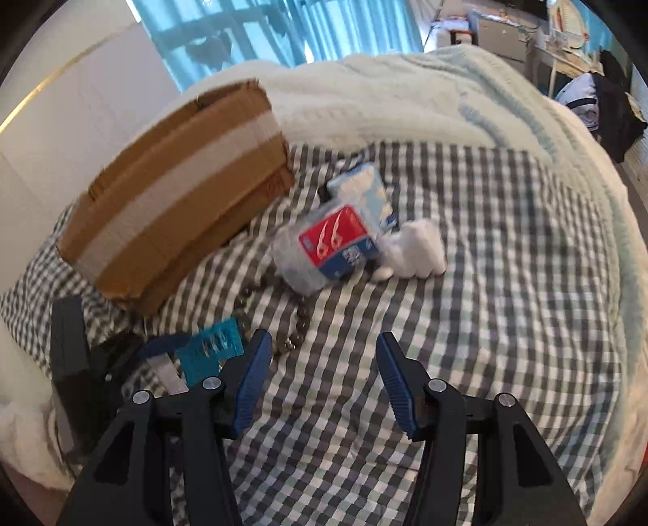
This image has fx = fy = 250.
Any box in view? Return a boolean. True
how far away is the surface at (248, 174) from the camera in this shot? Around 26.4 centimetres.
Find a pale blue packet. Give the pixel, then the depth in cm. (362, 192), 24.4 centimetres
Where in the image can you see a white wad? (421, 249)
